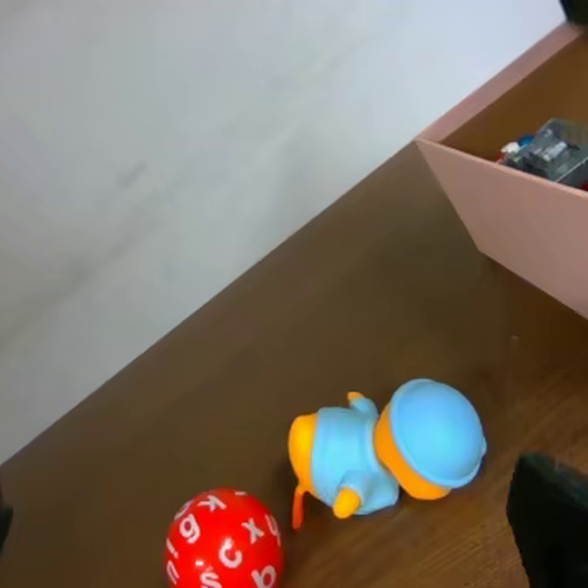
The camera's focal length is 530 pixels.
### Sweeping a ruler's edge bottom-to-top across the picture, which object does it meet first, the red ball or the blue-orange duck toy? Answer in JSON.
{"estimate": "the red ball"}

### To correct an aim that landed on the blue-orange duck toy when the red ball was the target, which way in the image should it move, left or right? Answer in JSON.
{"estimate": "left"}

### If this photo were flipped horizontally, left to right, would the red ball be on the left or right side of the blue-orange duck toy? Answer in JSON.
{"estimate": "right"}

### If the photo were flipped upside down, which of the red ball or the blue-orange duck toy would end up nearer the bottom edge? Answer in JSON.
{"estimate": "the blue-orange duck toy"}

